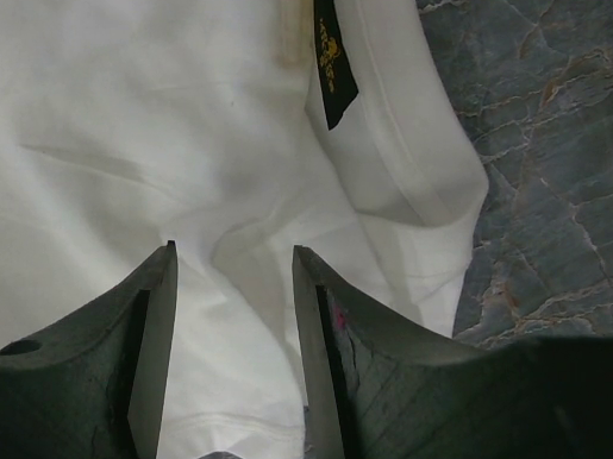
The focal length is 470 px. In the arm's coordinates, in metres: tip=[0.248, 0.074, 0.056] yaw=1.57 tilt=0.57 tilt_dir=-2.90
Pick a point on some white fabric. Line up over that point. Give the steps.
White fabric: pixel (91, 87)
Where the gripper would land: (248, 221)
Error right in the picture ≈ -0.058 m
Error up in the picture ≈ 0.051 m
Picture right, in the arm's axes = (cos(yaw), sin(yaw)) = (cos(1.57), sin(1.57)) = (0.001, 1.000)
Picture up, in the arm's axes = (-sin(yaw), cos(yaw)) = (-1.000, 0.001)
Move = error right × picture right + error up × picture up = -0.058 × (0.001, 1.000) + 0.051 × (-1.000, 0.001) = (-0.051, -0.058) m
Target = tip + move = (0.248, 0.074) + (-0.051, -0.058) = (0.197, 0.016) m
Length of the move = √((-0.051)² + (-0.058)²) = 0.077 m
Already lined up (within 0.02 m)? 0.077 ≥ 0.02, so no
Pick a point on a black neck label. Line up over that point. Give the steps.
Black neck label: pixel (336, 79)
Where the gripper would land: (248, 221)
Error right in the picture ≈ 0.030 m
Error up in the picture ≈ 0.055 m
Picture right, in the arm's axes = (cos(yaw), sin(yaw)) = (cos(1.57), sin(1.57)) = (0.001, 1.000)
Picture up, in the arm's axes = (-sin(yaw), cos(yaw)) = (-1.000, 0.001)
Move = error right × picture right + error up × picture up = 0.030 × (0.001, 1.000) + 0.055 × (-1.000, 0.001) = (-0.055, 0.030) m
Target = tip + move = (0.248, 0.074) + (-0.055, 0.030) = (0.193, 0.104) m
Length of the move = √((-0.055)² + 0.030²) = 0.063 m
Already lined up (within 0.02 m)? 0.063 ≥ 0.02, so no
